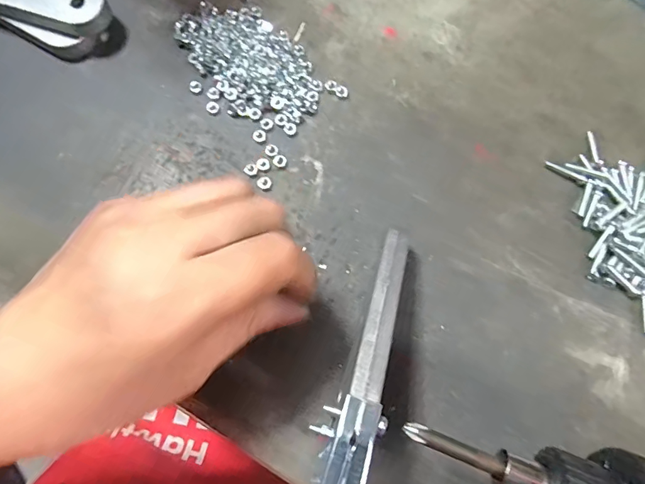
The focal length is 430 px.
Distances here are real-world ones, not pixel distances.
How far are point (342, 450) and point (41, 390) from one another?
3.78 inches

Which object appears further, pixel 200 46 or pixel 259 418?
pixel 200 46

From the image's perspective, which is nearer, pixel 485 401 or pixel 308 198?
pixel 485 401

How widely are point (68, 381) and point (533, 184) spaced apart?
237mm

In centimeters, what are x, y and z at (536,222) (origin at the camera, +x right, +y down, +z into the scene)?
(11.8, -1.1, 23.6)

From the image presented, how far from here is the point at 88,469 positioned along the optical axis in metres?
0.359

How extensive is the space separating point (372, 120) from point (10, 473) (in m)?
0.264

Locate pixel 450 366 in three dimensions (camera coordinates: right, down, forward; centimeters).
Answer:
(6.4, 6.2, 21.5)

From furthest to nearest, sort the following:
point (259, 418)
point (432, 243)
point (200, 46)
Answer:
point (200, 46) > point (432, 243) > point (259, 418)

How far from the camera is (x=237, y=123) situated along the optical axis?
0.253m

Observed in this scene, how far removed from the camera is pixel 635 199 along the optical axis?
23.1 cm

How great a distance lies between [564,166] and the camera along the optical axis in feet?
0.797

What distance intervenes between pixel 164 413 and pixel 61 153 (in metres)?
0.265

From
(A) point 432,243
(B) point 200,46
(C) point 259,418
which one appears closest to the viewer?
(C) point 259,418

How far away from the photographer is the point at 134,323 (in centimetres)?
12.3

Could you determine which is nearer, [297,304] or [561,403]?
[297,304]

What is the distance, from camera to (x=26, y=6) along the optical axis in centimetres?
25.0

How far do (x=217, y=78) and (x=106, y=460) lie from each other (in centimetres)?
32.7

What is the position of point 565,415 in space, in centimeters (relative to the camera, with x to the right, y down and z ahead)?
(11.8, 8.5, 20.9)

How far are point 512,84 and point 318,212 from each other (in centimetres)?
14.4

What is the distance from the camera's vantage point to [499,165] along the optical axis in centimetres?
24.4

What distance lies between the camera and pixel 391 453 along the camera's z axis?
0.672 ft

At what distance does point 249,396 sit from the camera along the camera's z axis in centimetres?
21.3
